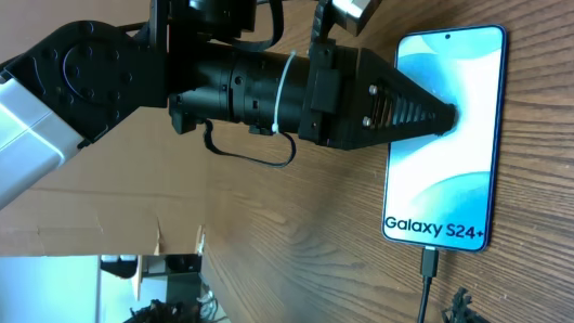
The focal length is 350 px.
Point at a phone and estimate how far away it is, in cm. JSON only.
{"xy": [442, 166], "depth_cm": 26.6}
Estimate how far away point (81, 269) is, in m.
3.357
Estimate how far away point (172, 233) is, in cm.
88.5
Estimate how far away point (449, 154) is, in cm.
26.2
